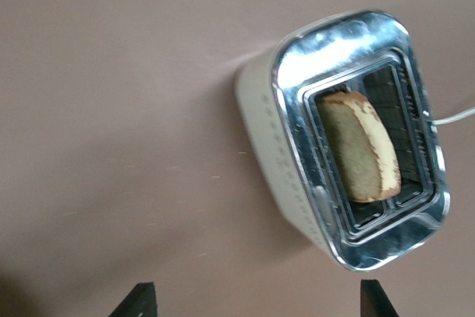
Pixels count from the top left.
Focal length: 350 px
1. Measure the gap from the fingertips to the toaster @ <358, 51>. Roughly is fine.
9in
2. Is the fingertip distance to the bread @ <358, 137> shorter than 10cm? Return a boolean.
false
